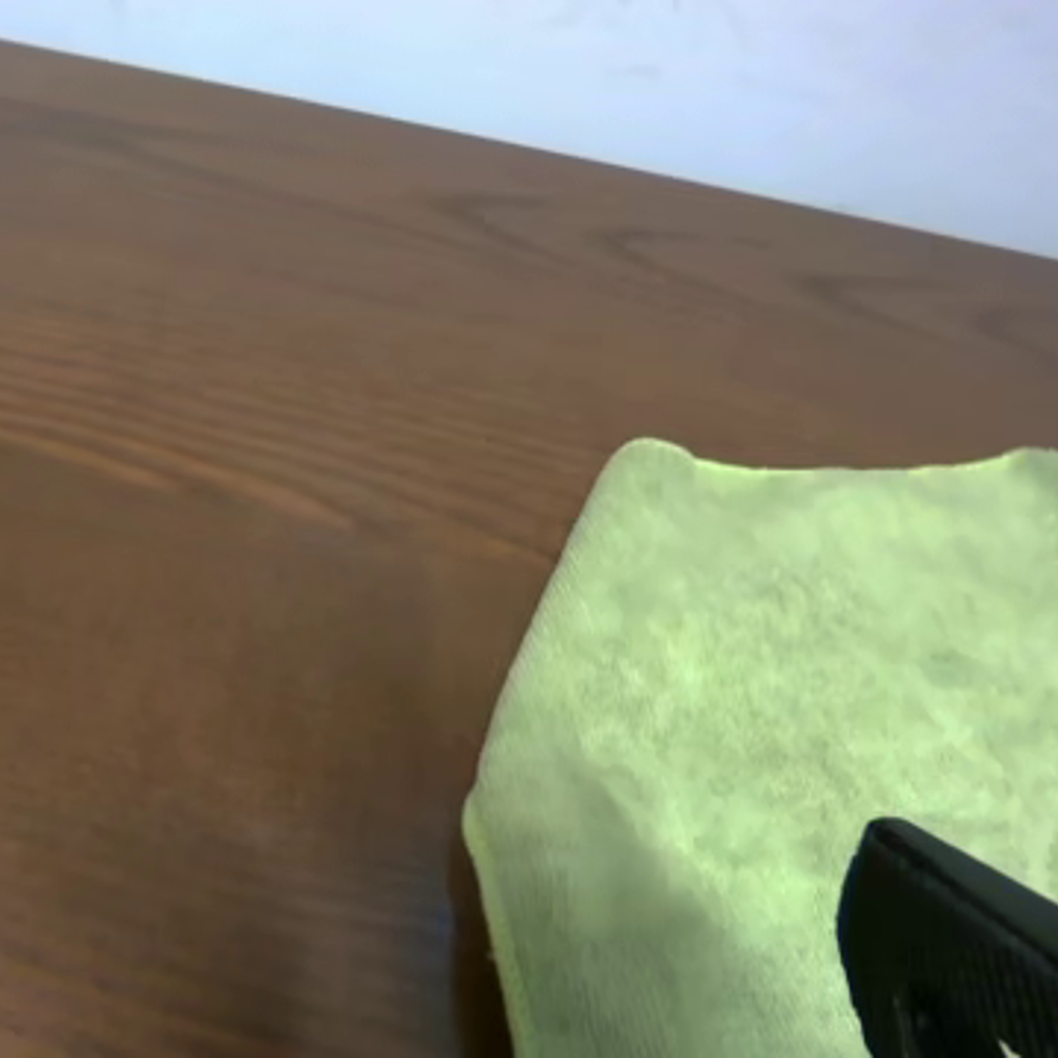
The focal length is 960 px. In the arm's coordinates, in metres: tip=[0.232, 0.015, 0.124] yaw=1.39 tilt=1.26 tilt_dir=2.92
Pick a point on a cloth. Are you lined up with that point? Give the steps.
Cloth: pixel (994, 650)
Where the gripper would land if lowered straight down: below the image
Offset right in the image ≈ 0.226 m
Offset up in the image ≈ 0.162 m
Image right, in the arm's axes = (cos(yaw), sin(yaw)) = (cos(1.39), sin(1.39)) = (0.180, 0.984)
Image up, in the arm's axes = (-sin(yaw), cos(yaw)) = (-0.984, 0.180)
Move = offset right * image right + offset up * image up = 0.226 * (0.180, 0.984) + 0.162 * (-0.984, 0.180) = (-0.119, 0.252) m
Goal = tip + move = (0.232, 0.015) + (-0.119, 0.252) = (0.113, 0.267) m
Length of the move = sqrt((-0.119)^2 + 0.252^2) = 0.279 m
Lined up (within 0.02 m)? 0.279 >= 0.02, so no
